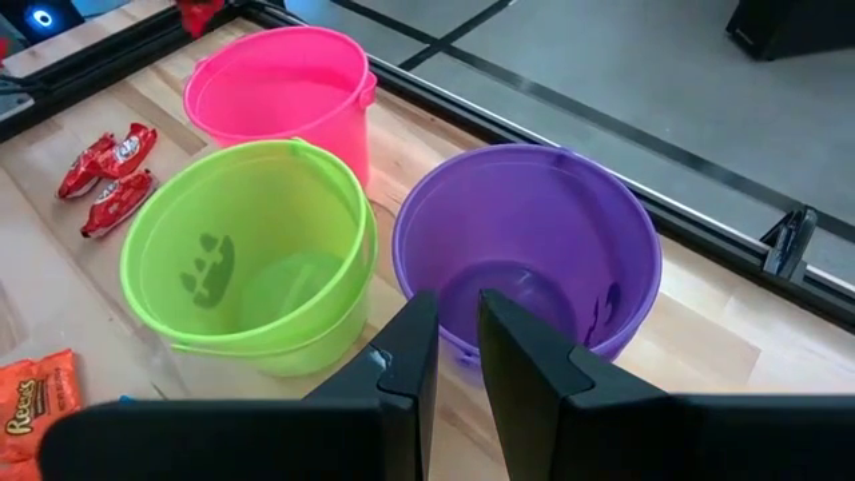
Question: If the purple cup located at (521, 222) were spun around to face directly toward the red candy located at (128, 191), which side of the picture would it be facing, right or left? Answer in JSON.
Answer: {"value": "left"}

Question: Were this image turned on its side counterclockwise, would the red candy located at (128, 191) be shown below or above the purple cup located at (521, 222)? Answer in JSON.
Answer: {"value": "below"}

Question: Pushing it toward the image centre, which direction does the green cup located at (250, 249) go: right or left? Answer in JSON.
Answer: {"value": "right"}

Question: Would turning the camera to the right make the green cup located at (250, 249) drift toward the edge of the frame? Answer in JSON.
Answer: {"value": "yes"}

